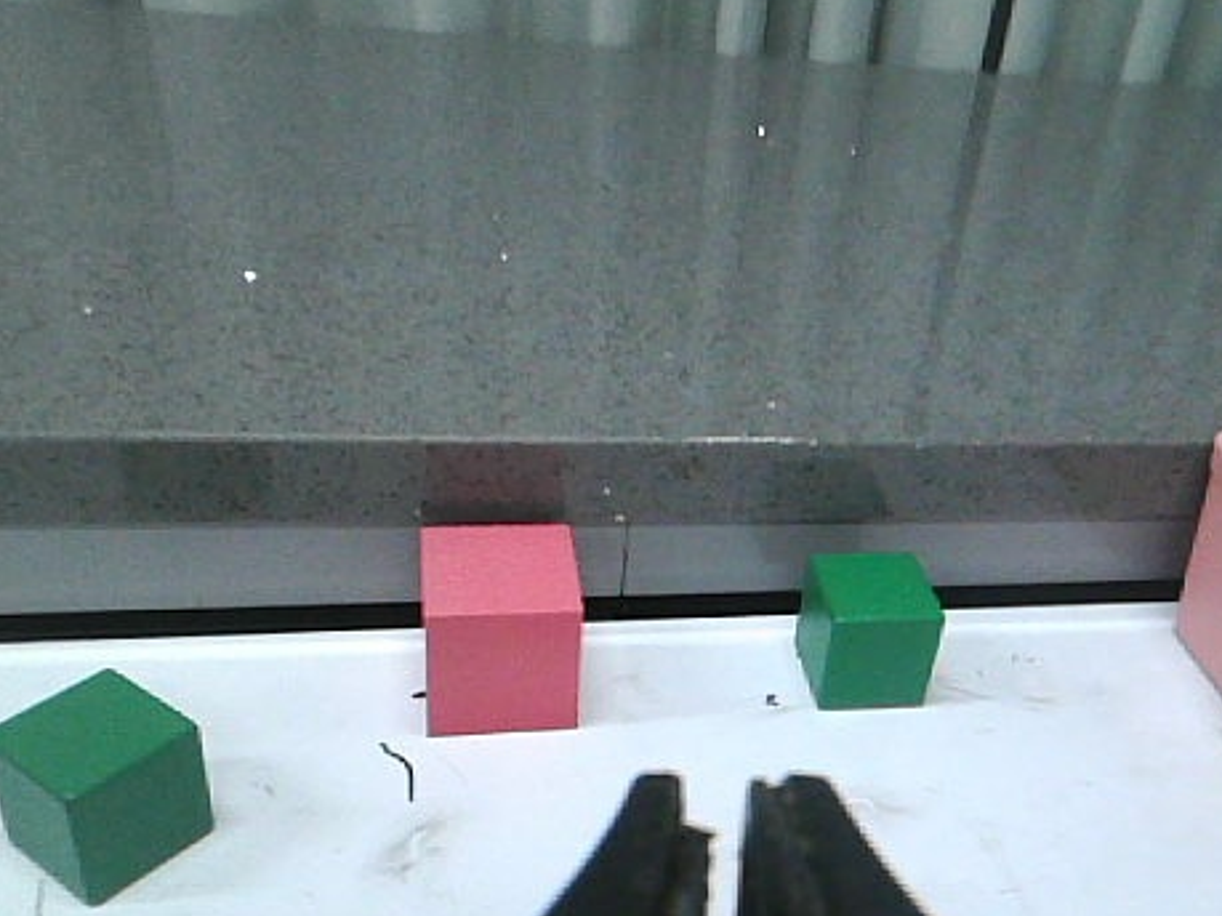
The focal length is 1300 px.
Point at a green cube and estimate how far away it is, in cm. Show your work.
Location: (97, 773)
Opposite edges: (9, 835), (199, 733)
Size in the image = √((199 - 9)² + (835 - 733)²) = 216 px
Real size ≈ 7.2 cm
Distance = focal length × real size / size in the image = 1300 × 7.2 / 216 = 43.3 cm
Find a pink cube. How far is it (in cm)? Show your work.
Location: (499, 587)
Opposite edges: (497, 526), (509, 731)
Size in the image = √((509 - 497)² + (731 - 526)²) = 205 px
Real size ≈ 8.3 cm
Distance = focal length × real size / size in the image = 1300 × 8.3 / 205 = 52.6 cm
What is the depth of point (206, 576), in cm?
54.6
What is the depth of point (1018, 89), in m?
1.10
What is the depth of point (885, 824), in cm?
50.6
